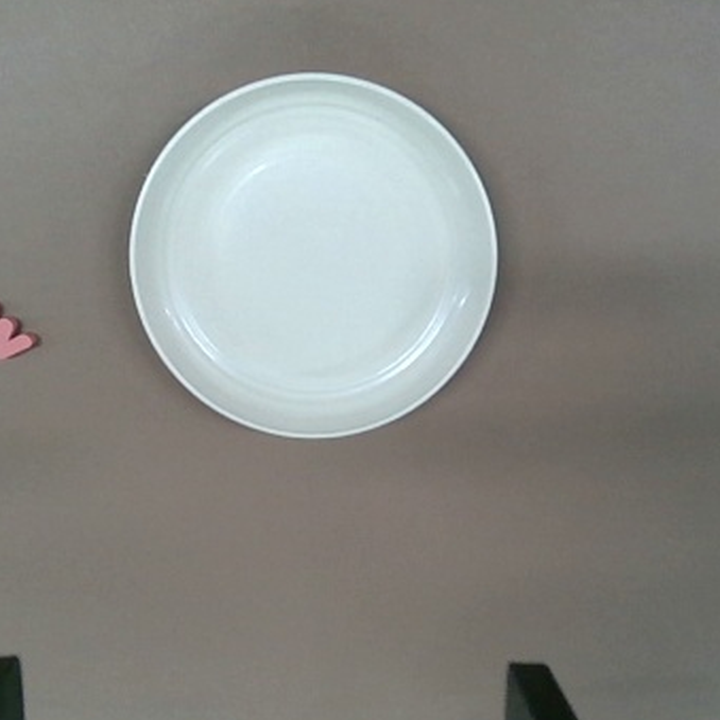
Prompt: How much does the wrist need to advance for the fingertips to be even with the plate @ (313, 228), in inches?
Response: I'd say 12.1 inches.

